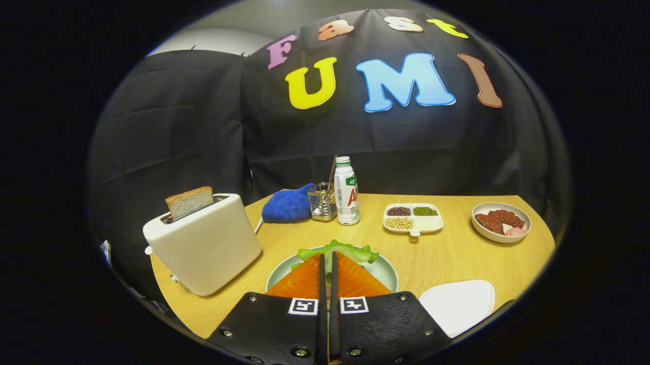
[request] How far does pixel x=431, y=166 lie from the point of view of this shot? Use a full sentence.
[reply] From the lens, pixel x=431, y=166 is about 529 mm away.
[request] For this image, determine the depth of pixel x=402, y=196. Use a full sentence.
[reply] The distance between the lens and pixel x=402, y=196 is 589 mm.
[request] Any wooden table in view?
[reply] yep
